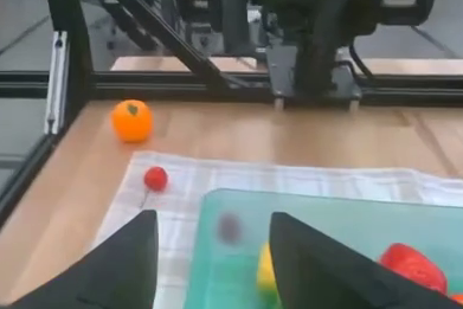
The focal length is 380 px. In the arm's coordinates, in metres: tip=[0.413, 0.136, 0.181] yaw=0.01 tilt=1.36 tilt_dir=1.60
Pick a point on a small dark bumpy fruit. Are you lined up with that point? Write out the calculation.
Small dark bumpy fruit: at (227, 230)
Spot straight below the gripper: below the picture
Error right in the picture ≈ 0.020 m
Error up in the picture ≈ 0.162 m
Picture right, in the arm's axes = (cos(yaw), sin(yaw)) = (cos(0.01), sin(0.01)) = (1.000, 0.010)
Picture up, in the arm's axes = (-sin(yaw), cos(yaw)) = (-0.010, 1.000)
Move = error right × picture right + error up × picture up = 0.020 × (1.000, 0.010) + 0.162 × (-0.010, 1.000) = (0.018, 0.162) m
Goal = tip + move = (0.413, 0.136) + (0.018, 0.162) = (0.431, 0.298) m
Distance to move = √(0.018² + 0.162²) = 0.163 m
Lined up (within 0.02 m)? 0.163 ≥ 0.02, so no
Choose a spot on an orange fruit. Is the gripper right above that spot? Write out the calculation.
Orange fruit: at (130, 114)
Spot straight below the gripper: below the picture
Error right in the picture ≈ -0.082 m
Error up in the picture ≈ 0.356 m
Picture right, in the arm's axes = (cos(yaw), sin(yaw)) = (cos(0.01), sin(0.01)) = (1.000, 0.010)
Picture up, in the arm's axes = (-sin(yaw), cos(yaw)) = (-0.010, 1.000)
Move = error right × picture right + error up × picture up = -0.082 × (1.000, 0.010) + 0.356 × (-0.010, 1.000) = (-0.086, 0.355) m
Goal = tip + move = (0.413, 0.136) + (-0.086, 0.355) = (0.327, 0.491) m
Distance to move = √((-0.086)² + 0.355²) = 0.365 m
Lined up (within 0.02 m)? 0.365 ≥ 0.02, so no
